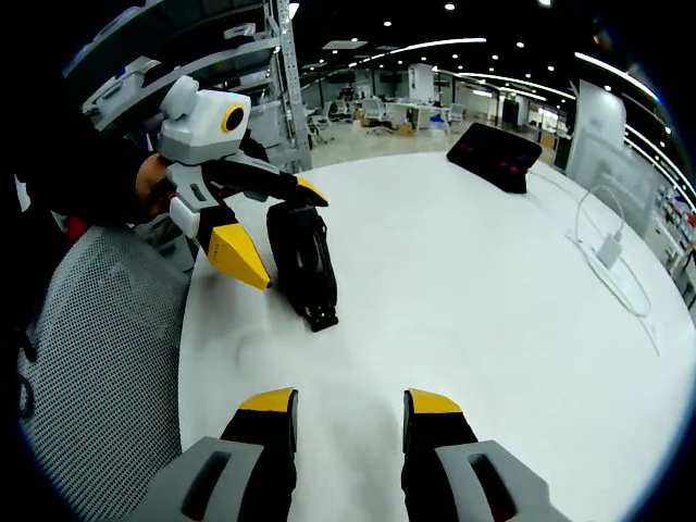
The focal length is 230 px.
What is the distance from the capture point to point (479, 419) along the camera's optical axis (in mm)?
126

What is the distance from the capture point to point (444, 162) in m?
0.493

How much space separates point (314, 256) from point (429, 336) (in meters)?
0.116

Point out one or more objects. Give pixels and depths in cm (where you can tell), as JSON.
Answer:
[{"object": "mesh chair", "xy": [99, 360]}, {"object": "tape measure", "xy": [306, 256], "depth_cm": 18.4}]

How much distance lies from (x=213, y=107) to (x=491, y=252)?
32.4cm

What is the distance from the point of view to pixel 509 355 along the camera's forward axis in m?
0.156

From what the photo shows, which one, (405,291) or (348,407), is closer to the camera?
(348,407)

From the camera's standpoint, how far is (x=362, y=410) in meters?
0.144

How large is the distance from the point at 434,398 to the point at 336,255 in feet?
0.661

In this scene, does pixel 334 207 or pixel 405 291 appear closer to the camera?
pixel 405 291

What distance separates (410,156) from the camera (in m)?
0.528

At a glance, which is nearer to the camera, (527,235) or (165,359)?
(165,359)

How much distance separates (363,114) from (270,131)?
325.5cm

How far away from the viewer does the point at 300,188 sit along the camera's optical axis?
0.216 metres

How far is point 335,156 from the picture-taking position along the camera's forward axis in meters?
2.603

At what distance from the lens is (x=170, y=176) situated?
126mm

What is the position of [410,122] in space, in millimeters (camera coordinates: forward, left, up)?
(3301, -1065, 2720)

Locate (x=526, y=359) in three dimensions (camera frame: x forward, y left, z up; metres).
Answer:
(0.150, -0.156, -0.073)
